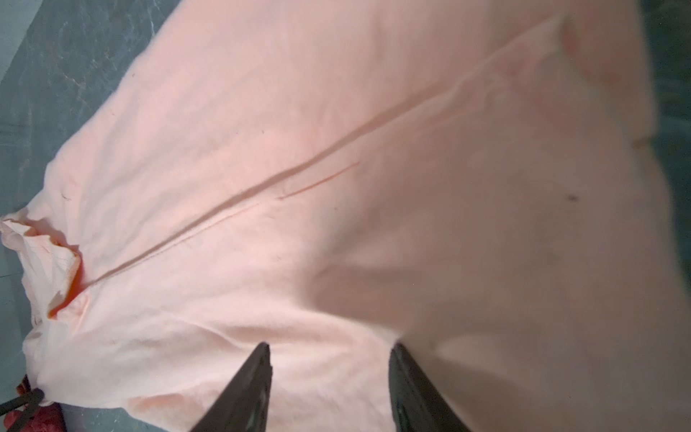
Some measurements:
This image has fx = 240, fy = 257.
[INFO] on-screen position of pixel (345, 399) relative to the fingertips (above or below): below
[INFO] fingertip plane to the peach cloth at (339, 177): 4cm
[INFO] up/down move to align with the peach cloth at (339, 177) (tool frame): 6cm up
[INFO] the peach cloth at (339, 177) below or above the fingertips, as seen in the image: above
